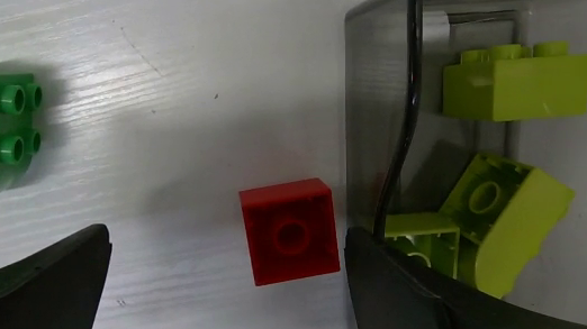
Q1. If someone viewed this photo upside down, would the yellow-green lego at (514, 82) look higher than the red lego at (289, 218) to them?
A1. No.

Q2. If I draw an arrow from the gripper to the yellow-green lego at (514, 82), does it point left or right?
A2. Right.

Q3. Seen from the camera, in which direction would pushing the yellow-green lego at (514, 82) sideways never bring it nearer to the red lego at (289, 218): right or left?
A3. Right.

